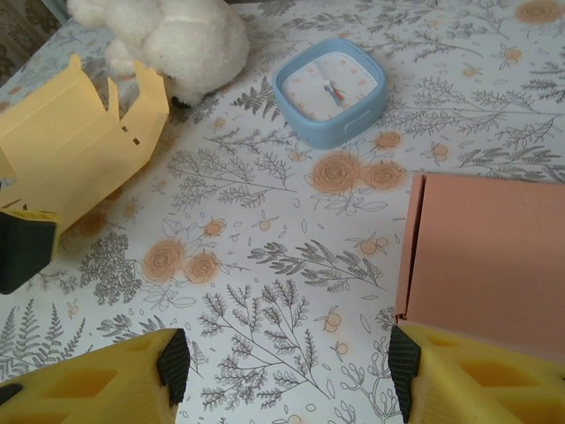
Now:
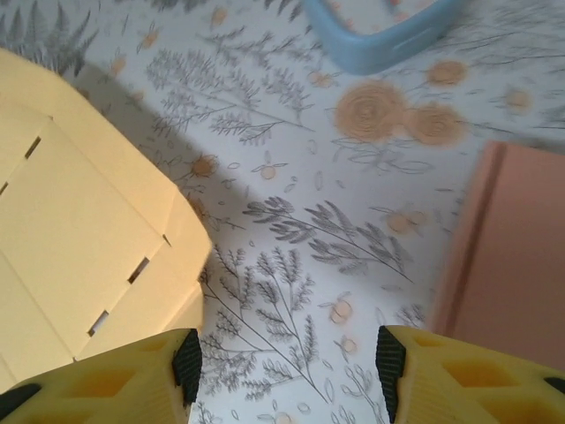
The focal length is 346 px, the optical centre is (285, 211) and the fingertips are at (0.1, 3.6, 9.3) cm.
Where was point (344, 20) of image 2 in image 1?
[308, 114]
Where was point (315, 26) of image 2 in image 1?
[289, 121]
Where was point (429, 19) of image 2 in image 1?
[365, 106]
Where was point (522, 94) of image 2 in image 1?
[442, 147]
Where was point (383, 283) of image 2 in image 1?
[363, 295]
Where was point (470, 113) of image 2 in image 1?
[409, 164]
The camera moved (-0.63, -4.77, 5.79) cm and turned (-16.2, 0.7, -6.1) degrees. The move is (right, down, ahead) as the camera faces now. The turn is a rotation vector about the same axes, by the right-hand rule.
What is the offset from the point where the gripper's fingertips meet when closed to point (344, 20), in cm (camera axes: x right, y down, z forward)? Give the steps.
Match in image 1: (308, 114)
Lens distortion: small, but the point shifts too little to triangulate reliably
Estimated depth ≈ 21.1 cm
Right of the camera ≈ 3.7 cm
Down from the camera ≈ -11.8 cm
Offset = (right, down, depth) − fingertips = (3.7, -11.8, 21.1) − (0.1, 3.6, 9.3) = (3.6, -15.4, 11.8) cm
Between the fingers? no
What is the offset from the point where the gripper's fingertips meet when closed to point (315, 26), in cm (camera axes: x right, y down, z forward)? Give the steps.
Match in image 1: (289, 121)
Lens distortion: small
With the camera's turn undone = (289, 121) rotated by (16.2, -0.7, 6.1) degrees = (301, 6)
Disparity in y = 6 − 26 = -20 px
Pixels from centre = 6 − 211 = -205 px
Depth = (focal length × move down − pixels from centre × move ahead) / disparity = (346 × (-4.77) − (-205) × 5.79) / (-20) = (-1650.42 − (-1186.95)) / (-20) = -463.47 / (-20) = 23.2 cm
Right of the camera = (x − centre x) × depth / focal length = (315 − 285) × 23.2 / 346 = 2.0 cm
Down from the camera = (y − centre y) × depth / focal length = (26 − 211) × 23.2 / 346 = -12.4 cm
Offset = (right, down, depth) − fingertips = (2.0, -12.4, 23.2) − (0.1, 3.6, 9.3) = (1.9, -16.0, 13.9) cm
Between the fingers? no
